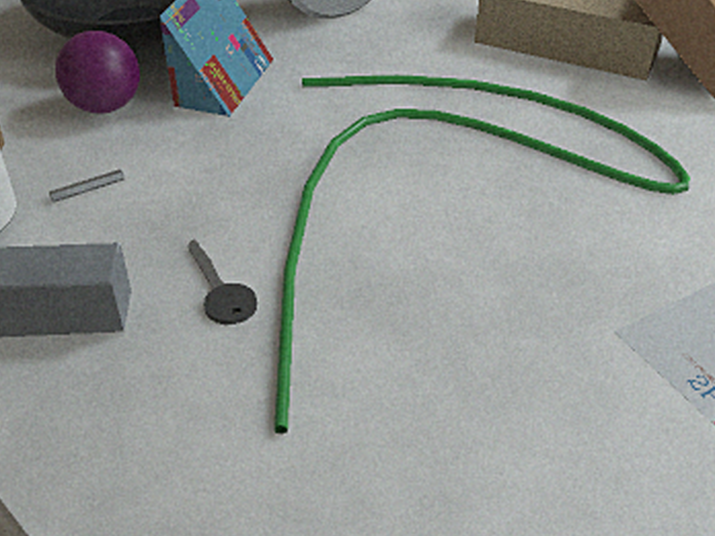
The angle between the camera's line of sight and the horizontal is 43 degrees.
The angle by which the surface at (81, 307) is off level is 90 degrees.
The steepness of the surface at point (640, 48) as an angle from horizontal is 89 degrees.
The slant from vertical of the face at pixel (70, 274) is 88 degrees.
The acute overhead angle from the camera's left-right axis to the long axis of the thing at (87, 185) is 31 degrees.
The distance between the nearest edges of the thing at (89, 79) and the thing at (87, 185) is 1.8 inches.
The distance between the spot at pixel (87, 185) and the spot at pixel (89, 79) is 2.4 inches.
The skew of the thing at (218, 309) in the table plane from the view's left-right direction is 70 degrees.
